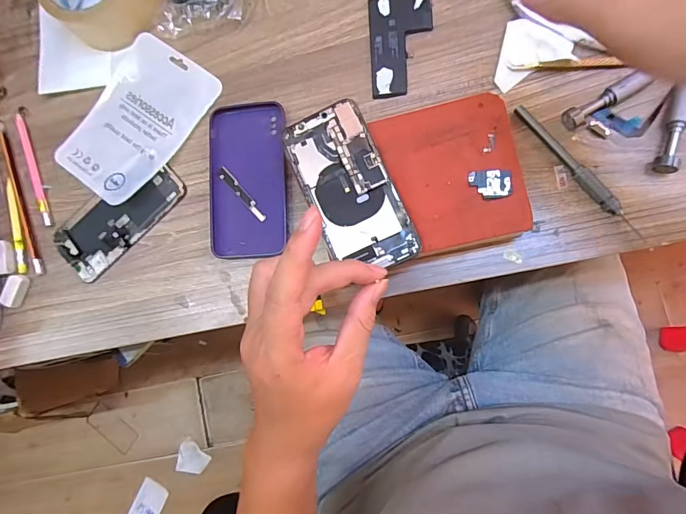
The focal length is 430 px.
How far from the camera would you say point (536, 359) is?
0.50 m

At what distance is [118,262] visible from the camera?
1.355ft

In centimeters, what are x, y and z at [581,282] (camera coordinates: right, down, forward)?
(28.3, 3.0, 50.6)

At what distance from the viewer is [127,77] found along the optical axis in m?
0.42

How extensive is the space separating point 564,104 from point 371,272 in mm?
236

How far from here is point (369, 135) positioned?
1.129 feet

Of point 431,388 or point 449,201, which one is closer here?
point 449,201

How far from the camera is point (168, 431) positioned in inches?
47.19

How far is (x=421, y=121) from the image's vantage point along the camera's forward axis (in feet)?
1.12

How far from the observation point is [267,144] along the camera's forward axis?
0.40m

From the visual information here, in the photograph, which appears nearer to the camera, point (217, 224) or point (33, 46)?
point (217, 224)

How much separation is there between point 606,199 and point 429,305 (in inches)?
28.13

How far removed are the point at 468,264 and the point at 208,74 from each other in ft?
1.00

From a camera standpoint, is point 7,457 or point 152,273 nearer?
point 152,273

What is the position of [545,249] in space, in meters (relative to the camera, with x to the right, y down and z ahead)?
(0.170, -0.007, 0.357)

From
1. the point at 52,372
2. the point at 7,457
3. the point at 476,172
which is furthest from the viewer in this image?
the point at 7,457

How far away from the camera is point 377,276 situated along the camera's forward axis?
0.959 feet

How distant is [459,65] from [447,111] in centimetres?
7.4

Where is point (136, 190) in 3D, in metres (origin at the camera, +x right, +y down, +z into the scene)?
(-0.197, -0.064, 0.406)

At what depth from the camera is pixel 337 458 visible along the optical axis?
493mm

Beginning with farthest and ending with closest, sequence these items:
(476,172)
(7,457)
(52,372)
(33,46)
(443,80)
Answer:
(7,457)
(52,372)
(33,46)
(443,80)
(476,172)

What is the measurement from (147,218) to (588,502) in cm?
43.5

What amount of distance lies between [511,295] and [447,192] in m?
0.28
